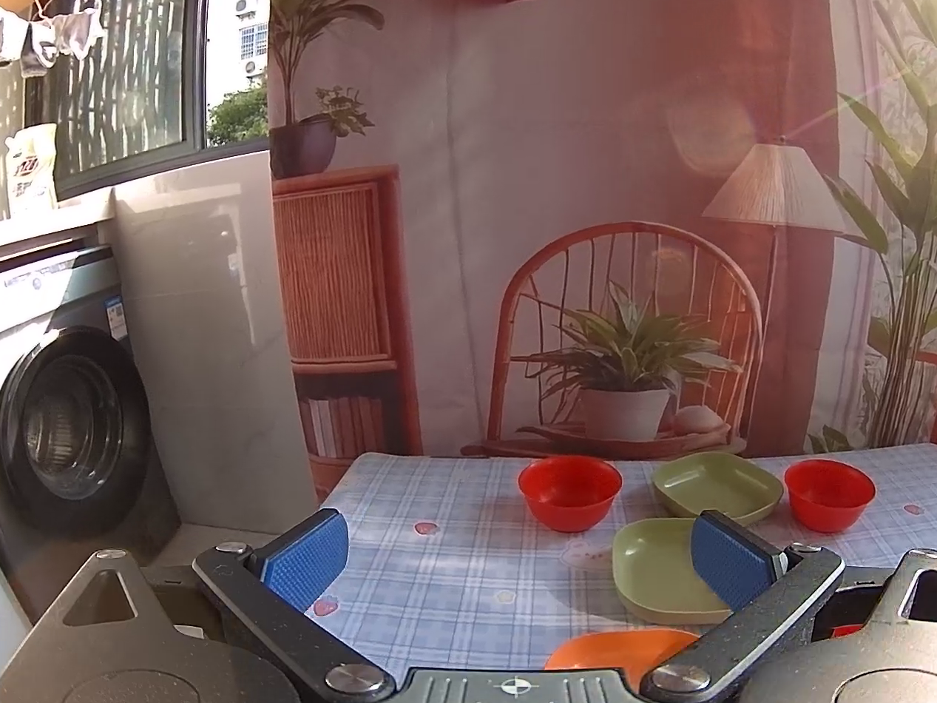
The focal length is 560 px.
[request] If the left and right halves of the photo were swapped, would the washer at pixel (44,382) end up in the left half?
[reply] no
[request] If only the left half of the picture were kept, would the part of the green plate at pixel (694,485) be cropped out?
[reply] yes
